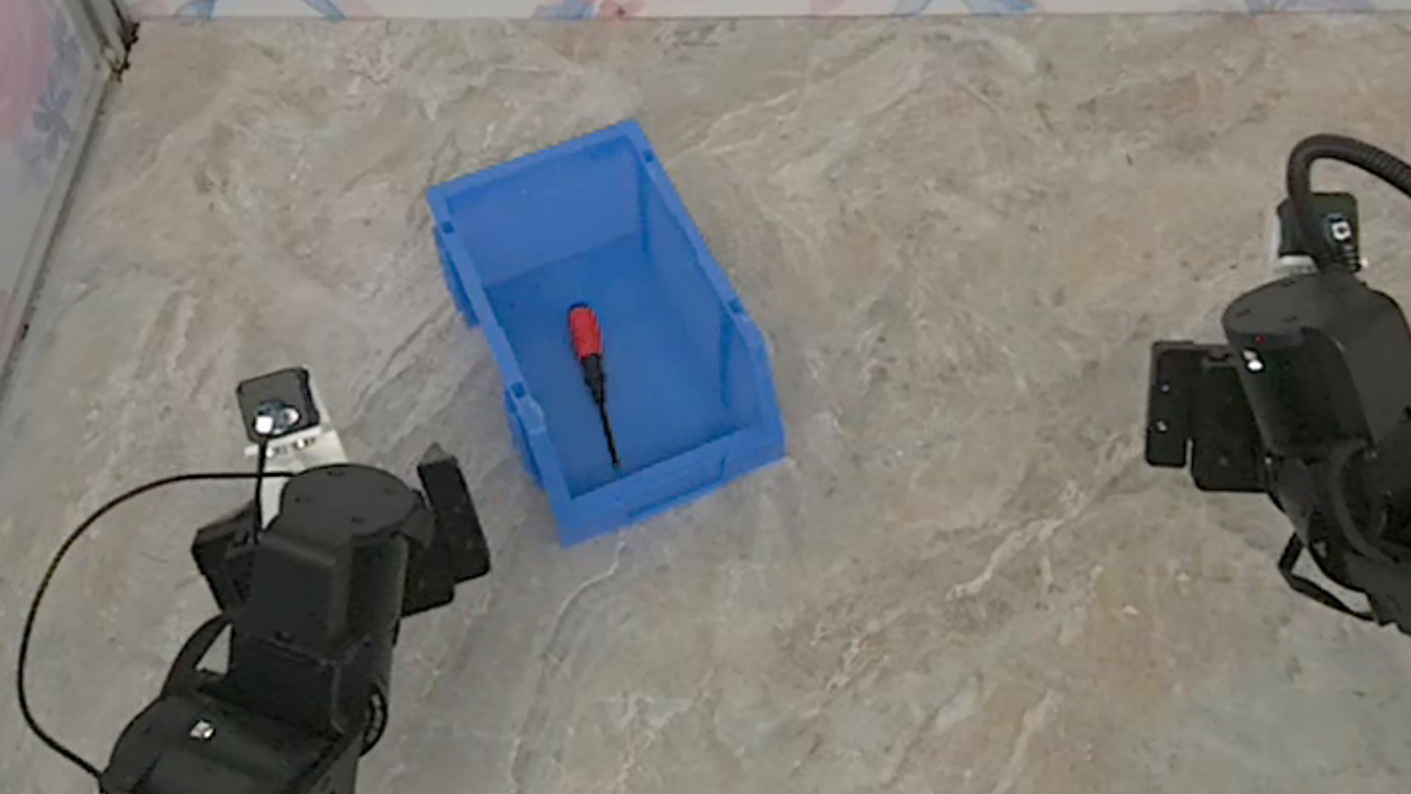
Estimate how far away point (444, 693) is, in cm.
88.8
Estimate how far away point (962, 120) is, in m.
1.168
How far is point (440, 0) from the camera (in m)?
1.241
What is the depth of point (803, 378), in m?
1.023
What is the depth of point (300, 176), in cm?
113.2
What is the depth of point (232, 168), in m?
1.137
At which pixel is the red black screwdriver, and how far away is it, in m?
(587, 334), 1.023 m
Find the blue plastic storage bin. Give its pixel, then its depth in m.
(597, 218), 1.051 m
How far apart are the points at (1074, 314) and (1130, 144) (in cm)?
16.7
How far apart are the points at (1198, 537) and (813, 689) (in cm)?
26.7
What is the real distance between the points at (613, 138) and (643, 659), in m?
0.339
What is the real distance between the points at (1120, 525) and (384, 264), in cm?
54.0
